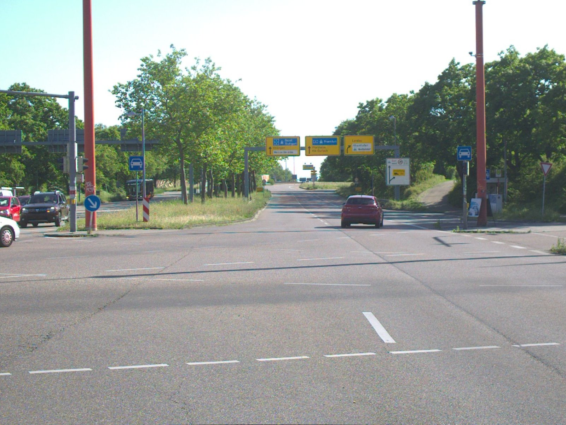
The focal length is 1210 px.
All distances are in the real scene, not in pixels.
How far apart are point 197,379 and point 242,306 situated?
6202 millimetres

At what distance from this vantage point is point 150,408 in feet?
28.8

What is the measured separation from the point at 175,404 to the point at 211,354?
276 cm

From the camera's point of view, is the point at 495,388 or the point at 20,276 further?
the point at 20,276

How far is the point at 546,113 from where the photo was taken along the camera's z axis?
2916 inches

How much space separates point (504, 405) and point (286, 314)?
658 centimetres

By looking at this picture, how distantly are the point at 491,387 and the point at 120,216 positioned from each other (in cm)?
4334

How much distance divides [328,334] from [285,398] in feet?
12.9

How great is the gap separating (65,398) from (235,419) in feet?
5.18

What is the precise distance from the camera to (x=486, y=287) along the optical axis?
19.8 meters

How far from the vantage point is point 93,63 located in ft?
157

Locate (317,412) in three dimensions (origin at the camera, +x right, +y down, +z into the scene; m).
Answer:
(0.25, 1.44, 8.80)

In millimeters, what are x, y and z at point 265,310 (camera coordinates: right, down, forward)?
(-229, 1274, 15944)

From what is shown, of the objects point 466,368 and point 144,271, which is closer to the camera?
point 466,368

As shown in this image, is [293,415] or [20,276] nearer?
[293,415]

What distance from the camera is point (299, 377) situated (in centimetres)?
1024

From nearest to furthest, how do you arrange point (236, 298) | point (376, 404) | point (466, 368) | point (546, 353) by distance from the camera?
point (376, 404), point (466, 368), point (546, 353), point (236, 298)

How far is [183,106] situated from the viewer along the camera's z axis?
259 ft

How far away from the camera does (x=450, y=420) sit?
853 centimetres

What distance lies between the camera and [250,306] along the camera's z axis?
54.0 feet

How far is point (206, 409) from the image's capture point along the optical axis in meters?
8.83

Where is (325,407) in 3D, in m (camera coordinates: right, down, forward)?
(0.31, 1.43, 9.01)

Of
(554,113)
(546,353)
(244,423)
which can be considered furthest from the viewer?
(554,113)
